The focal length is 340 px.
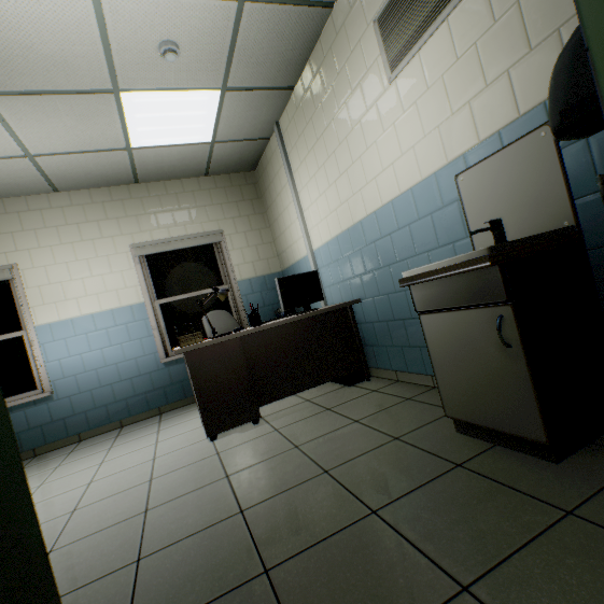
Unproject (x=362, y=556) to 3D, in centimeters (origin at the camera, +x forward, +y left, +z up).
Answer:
(124, -22, -94)

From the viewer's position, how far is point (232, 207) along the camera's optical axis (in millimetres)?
5526

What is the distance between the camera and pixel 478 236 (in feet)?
7.14

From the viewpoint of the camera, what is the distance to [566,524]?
45.2 inches

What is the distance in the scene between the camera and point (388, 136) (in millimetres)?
2721

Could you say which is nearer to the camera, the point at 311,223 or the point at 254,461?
the point at 254,461

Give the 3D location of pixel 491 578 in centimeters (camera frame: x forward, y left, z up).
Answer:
(102, -57, -84)

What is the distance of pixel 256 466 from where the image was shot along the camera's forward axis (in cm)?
225

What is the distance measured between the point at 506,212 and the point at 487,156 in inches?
13.5

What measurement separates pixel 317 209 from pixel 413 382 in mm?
2213

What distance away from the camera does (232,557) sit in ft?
4.68

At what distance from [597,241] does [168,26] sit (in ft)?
10.5

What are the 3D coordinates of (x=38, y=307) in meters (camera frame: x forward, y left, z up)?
(4.47, 3.43, -0.07)

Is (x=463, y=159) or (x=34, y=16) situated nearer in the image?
(x=463, y=159)

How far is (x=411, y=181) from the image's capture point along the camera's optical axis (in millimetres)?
2603

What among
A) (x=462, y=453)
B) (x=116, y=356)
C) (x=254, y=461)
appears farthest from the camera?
(x=116, y=356)

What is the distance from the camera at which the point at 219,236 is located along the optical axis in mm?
5352

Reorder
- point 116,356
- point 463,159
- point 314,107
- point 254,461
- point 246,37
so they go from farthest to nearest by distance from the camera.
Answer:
point 116,356, point 314,107, point 246,37, point 254,461, point 463,159

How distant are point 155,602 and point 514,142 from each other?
2670 millimetres

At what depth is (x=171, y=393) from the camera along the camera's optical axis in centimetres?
491

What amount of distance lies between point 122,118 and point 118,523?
3.67 m

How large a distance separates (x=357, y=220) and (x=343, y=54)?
1.37 metres

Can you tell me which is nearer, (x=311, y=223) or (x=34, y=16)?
(x=34, y=16)
